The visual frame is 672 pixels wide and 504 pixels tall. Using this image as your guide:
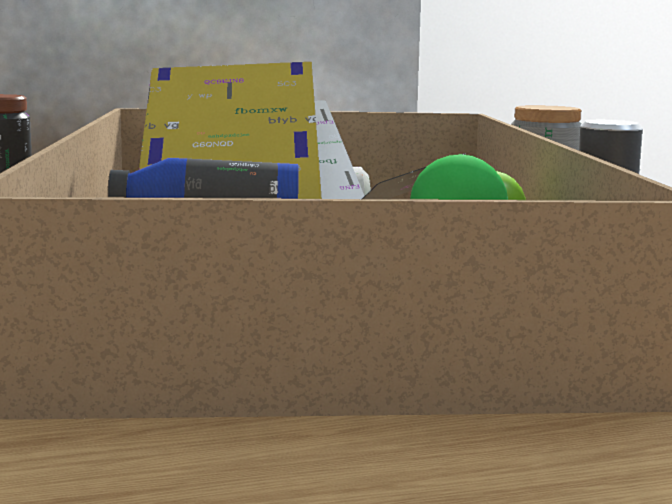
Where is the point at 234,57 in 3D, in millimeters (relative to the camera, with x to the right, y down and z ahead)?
(-139, -266, 1413)

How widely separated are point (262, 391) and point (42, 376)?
0.117m

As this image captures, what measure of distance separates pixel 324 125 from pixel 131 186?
0.229m

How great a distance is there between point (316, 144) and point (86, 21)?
2.029 ft

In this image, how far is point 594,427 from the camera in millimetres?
559

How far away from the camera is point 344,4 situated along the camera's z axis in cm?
144.6

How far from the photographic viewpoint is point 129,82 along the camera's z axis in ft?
4.517

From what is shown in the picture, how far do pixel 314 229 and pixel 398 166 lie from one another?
0.609 meters

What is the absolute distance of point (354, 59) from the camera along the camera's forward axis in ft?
4.812

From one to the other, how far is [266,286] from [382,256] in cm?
6.4

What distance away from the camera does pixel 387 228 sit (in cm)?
54.9

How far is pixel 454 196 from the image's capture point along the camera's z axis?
2.378 ft

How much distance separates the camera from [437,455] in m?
0.519

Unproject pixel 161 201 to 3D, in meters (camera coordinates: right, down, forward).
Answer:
(-0.091, -0.026, 0.537)

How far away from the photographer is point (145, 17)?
1366 millimetres

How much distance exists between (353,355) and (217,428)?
0.083 meters

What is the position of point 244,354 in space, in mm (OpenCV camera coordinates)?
(-49, 55, 558)

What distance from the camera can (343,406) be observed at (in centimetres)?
56.8

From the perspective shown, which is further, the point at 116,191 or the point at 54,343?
the point at 116,191
